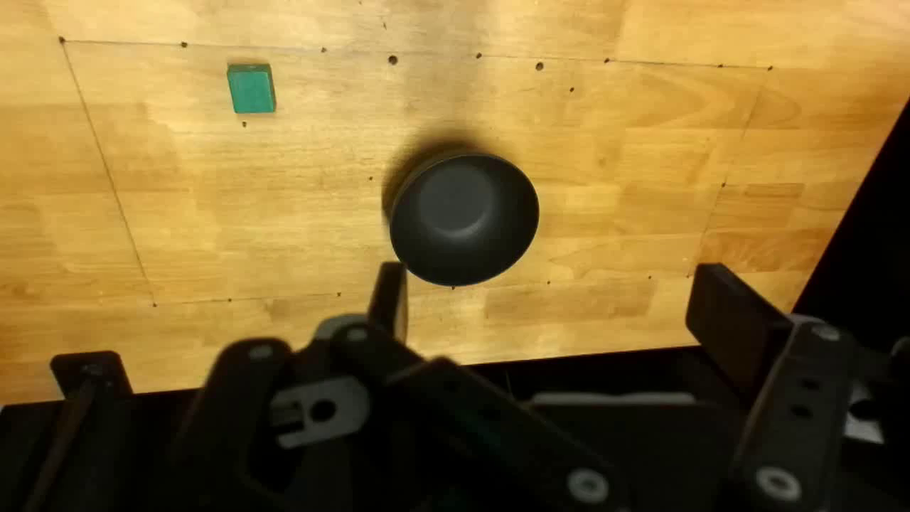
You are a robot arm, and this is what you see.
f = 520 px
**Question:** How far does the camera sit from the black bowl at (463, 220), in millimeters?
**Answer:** The black bowl at (463, 220) sits about 536 millimeters away.

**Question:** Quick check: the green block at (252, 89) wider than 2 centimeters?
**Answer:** Yes.

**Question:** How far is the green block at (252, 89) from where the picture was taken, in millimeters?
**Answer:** Estimated at 432 millimeters.

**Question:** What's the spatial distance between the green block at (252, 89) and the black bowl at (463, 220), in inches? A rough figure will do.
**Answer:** ~9 inches

